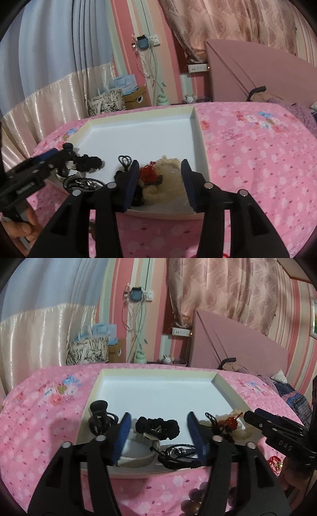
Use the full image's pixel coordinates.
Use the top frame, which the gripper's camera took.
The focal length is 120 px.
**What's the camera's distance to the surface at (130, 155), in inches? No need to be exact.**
Approx. 9 in.

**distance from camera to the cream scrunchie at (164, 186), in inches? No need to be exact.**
Approx. 6 in.

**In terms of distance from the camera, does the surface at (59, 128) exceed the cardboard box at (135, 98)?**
No.

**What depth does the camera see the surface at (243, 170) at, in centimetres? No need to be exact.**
Approx. 14 cm.

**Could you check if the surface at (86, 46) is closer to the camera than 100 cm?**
Yes.

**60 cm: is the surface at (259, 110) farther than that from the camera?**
No.

